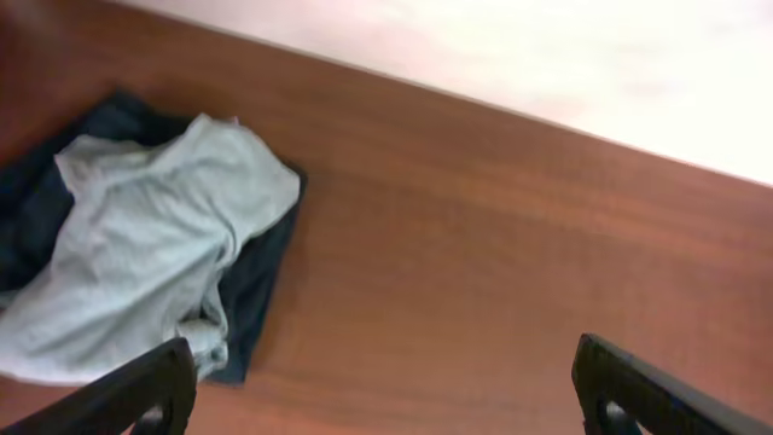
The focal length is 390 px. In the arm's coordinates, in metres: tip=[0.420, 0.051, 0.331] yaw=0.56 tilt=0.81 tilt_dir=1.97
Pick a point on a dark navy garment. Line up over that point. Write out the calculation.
Dark navy garment: at (36, 198)
Going straight down, the gripper lands at: (332, 355)
Offset right in the picture ≈ -0.278 m
Offset up in the picture ≈ 0.132 m
Picture right, in the arm's axes = (cos(yaw), sin(yaw)) = (cos(0.56), sin(0.56)) = (0.847, 0.531)
Picture up, in the arm's axes = (-sin(yaw), cos(yaw)) = (-0.531, 0.847)
Move = offset right × picture right + offset up × picture up = -0.278 × (0.847, 0.531) + 0.132 × (-0.531, 0.847) = (-0.306, -0.036) m
Goal = tip + move = (0.420, 0.051) + (-0.306, -0.036) = (0.114, 0.015) m
Distance to move = √((-0.306)² + (-0.036)²) = 0.308 m
Lined up before the move (within 0.02 m)? 0.308 ≥ 0.02, so no
